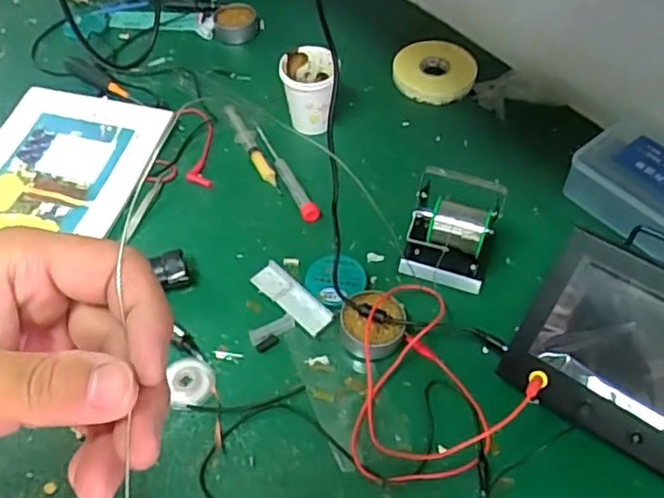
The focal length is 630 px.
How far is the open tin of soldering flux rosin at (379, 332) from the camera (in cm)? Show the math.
Endpoints: (373, 290), (374, 360)
True size ≈ 6.9 cm
Apparent size = √((374 − 373)² + (360 − 290)²) = 70 px
Distance from the camera = focal length × true size ÷ apparent size = 630 × 6.9 ÷ 70 = 62.1 cm
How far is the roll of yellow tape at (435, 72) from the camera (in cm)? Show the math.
Endpoints: (392, 72), (477, 72)
True size ≈ 11.9 cm
Apparent size = 477 − 392 = 85 px
Distance from the camera = focal length × true size ÷ apparent size = 630 × 11.9 ÷ 85 = 88.2 cm
